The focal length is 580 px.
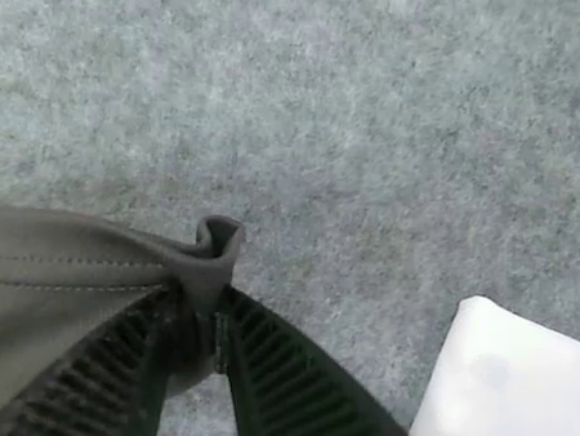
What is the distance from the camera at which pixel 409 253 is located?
17.4cm

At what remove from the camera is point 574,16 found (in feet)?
0.587

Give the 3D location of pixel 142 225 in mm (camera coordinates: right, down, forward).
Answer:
(-41, 2, 161)

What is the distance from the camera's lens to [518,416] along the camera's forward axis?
0.169 m

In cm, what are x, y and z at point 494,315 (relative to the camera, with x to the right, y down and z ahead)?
(5.6, 2.7, 17.0)

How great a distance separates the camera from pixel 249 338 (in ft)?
0.384

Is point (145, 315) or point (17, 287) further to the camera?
point (17, 287)

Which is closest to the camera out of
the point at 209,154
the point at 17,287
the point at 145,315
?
the point at 145,315

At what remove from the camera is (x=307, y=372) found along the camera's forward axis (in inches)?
4.15

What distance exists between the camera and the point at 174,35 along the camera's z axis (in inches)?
6.30

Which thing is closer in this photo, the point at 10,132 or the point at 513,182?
the point at 10,132

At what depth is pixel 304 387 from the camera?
101 mm

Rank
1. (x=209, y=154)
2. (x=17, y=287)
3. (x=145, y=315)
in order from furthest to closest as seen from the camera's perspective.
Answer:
(x=209, y=154), (x=17, y=287), (x=145, y=315)

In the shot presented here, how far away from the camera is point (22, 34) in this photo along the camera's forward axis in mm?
154

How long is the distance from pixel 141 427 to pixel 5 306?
6.7 centimetres

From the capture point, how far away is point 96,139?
0.518ft

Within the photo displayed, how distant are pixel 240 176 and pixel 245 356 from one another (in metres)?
0.065

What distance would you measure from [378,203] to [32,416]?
0.367 feet

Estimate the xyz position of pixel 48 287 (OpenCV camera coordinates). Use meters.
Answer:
(-0.061, 0.017, 0.143)

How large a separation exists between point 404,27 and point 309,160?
46 mm

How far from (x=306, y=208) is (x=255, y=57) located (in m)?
0.045

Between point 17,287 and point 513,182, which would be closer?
point 17,287

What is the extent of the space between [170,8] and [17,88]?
1.86 inches
